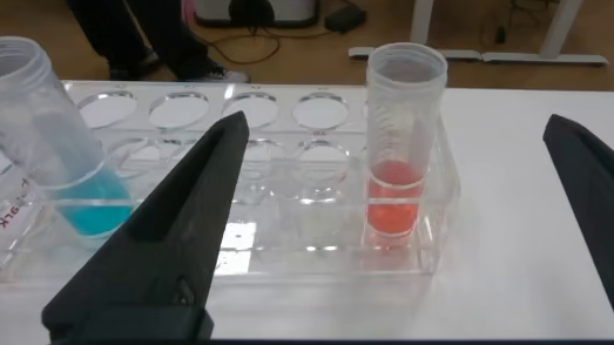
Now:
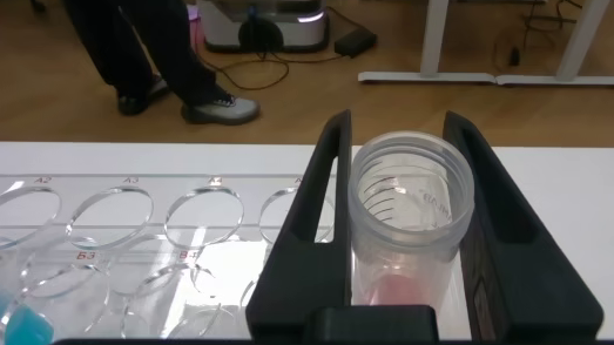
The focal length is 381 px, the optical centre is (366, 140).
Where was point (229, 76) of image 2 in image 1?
[220, 50]
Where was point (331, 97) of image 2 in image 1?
[322, 72]
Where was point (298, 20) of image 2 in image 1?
out of view
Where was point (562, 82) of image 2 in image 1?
[546, 60]
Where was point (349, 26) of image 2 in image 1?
[339, 2]
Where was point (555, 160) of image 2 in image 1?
[524, 99]
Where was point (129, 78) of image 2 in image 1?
[121, 49]
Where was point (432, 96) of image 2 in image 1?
hidden
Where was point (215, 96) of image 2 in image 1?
[207, 68]
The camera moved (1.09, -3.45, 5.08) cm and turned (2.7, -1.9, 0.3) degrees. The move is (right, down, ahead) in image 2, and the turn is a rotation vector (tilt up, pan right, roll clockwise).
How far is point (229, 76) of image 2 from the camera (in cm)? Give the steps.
Match in image 1: (220, 50)
Lens distortion: small
With the camera's turn undone = (220, 50) rotated by (-2.7, 1.9, -0.3) degrees = (235, 70)
Parallax in x = 235 − 229 = 6 px, too small to triangulate
Depth by eye ≈ 163.8 cm
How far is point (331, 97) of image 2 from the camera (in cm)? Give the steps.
Match in image 1: (322, 72)
Lens distortion: small
With the camera's turn undone = (322, 72) rotated by (-2.7, 1.9, -0.3) degrees = (335, 91)
Parallax in y = 91 − 97 = -6 px, too small to triangulate
Depth by eye ≈ 154.0 cm
